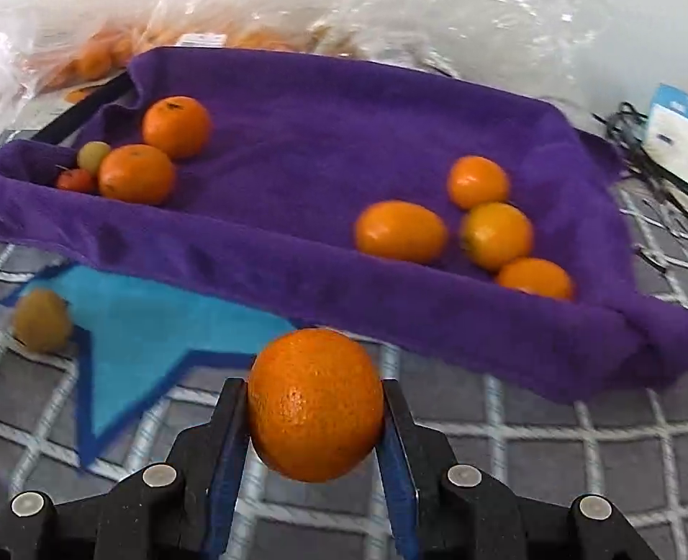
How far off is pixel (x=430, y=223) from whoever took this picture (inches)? 7.6 inches
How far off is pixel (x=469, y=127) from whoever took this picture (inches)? 11.8 inches
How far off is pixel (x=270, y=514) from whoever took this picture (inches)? 5.1 inches
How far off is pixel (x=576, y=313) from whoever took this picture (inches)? 5.9 inches
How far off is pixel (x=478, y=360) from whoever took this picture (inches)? 6.7 inches
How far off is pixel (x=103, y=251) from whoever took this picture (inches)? 7.3 inches
